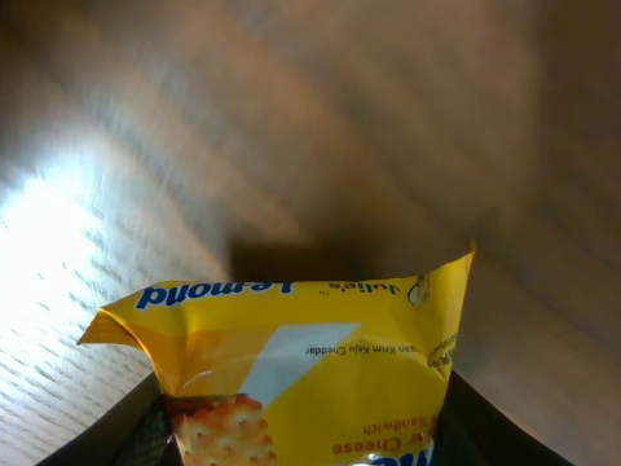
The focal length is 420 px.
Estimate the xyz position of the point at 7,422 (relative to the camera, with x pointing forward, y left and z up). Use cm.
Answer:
(11.3, 8.4, -5.3)

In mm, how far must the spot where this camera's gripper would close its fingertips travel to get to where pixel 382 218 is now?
45

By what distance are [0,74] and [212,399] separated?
84 millimetres

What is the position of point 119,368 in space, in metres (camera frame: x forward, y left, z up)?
(0.110, 0.051, -0.036)

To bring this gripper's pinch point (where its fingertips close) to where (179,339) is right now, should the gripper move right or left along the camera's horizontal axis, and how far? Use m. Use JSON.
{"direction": "left", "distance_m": 0.019}

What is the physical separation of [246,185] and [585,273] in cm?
9.2

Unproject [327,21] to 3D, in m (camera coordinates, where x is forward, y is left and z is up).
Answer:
(0.091, -0.004, 0.046)

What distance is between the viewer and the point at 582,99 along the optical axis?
10.0cm

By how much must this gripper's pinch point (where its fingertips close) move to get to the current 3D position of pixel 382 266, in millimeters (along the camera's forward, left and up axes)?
(13, -22, 26)

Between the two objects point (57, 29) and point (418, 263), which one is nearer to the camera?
point (57, 29)

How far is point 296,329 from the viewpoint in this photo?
2.73 inches

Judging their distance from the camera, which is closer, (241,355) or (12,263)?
(241,355)

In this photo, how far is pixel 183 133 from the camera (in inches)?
3.75

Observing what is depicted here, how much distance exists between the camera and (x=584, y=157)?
0.10 m

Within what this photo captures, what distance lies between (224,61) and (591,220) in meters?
0.10

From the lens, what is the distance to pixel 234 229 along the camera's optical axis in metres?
0.10

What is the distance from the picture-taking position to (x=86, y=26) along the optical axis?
8.7 cm

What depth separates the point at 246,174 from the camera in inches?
3.89

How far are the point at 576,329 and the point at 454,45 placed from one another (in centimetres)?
8.3

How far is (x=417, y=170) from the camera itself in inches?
4.01

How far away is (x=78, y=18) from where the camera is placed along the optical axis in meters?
0.09

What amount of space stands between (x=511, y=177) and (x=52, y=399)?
0.439ft

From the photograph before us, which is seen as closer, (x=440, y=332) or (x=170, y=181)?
(x=440, y=332)

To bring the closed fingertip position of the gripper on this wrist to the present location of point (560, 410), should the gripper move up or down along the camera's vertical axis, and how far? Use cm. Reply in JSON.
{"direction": "down", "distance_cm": 1.8}
